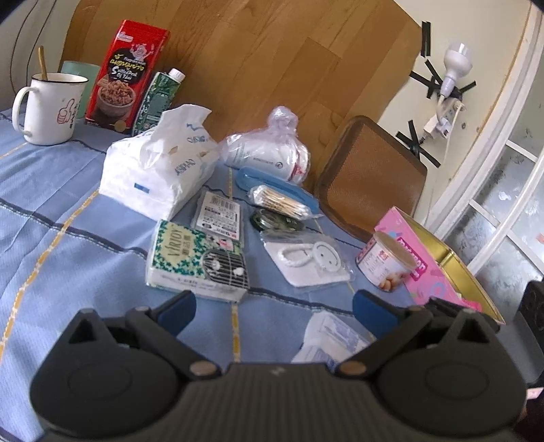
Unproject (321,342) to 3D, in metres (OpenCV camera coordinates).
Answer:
(0.035, 0.088, 0.189)

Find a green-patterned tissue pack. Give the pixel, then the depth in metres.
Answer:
(194, 260), 0.178 metres

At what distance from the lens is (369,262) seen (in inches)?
14.14

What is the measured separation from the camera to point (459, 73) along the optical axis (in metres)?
0.412

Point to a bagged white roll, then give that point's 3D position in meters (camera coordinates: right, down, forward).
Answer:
[269, 153], at (-0.016, -0.150, 0.459)

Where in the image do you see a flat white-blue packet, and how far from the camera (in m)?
(332,337), 0.199 m

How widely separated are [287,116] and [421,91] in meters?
0.424

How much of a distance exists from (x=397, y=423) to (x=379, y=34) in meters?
0.671

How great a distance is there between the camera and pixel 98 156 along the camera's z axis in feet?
0.831

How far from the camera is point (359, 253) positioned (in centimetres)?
41.9

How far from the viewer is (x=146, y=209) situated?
21.6 centimetres

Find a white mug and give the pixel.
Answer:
[48,107]

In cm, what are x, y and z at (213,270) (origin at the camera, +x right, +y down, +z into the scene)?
(-4.8, 2.7, 18.2)

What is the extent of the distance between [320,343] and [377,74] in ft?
1.955

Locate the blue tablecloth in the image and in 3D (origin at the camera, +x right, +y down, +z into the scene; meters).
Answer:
(61,245), at (-0.163, 0.009, 0.139)

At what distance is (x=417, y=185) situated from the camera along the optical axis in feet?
2.234

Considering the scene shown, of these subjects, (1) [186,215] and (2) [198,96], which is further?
(2) [198,96]

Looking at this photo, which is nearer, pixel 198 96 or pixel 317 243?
pixel 317 243

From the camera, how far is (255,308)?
8.04 inches

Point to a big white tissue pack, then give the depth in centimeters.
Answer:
(160, 170), 20.2 centimeters

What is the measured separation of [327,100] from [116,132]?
0.446 m

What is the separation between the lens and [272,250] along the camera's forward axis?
0.282 metres

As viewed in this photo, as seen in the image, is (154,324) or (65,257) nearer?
(154,324)
